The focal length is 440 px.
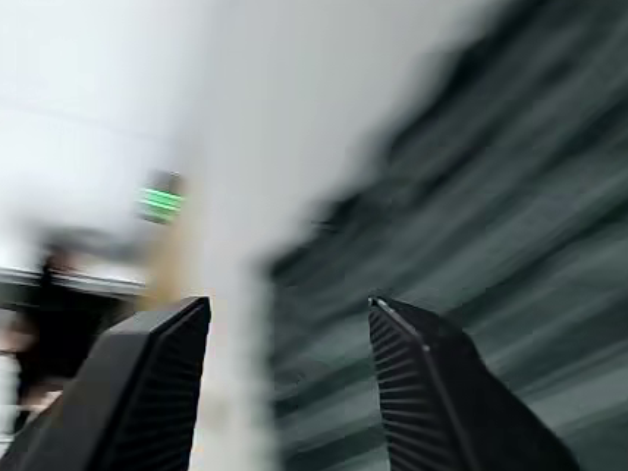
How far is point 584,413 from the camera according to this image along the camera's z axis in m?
0.152

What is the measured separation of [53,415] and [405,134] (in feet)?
0.873

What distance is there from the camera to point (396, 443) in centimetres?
7.6

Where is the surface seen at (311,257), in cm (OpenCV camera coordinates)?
(-0.2, 1.8, 36.2)

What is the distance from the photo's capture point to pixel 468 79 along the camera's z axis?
252 mm

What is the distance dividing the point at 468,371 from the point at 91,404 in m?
0.053

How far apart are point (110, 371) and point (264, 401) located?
0.337m

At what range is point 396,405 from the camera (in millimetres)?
77

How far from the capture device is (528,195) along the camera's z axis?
0.198 m

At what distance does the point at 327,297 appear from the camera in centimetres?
32.5

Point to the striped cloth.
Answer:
(533,250)

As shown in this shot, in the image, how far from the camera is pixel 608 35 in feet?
0.614

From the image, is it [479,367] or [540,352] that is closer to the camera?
[479,367]

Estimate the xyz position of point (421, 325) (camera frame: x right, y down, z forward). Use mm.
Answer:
(19, 16, 77)

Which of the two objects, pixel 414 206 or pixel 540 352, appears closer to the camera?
pixel 540 352

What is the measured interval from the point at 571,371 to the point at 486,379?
0.396ft

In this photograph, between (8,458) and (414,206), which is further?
(414,206)

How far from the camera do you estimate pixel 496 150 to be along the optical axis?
22.2 cm
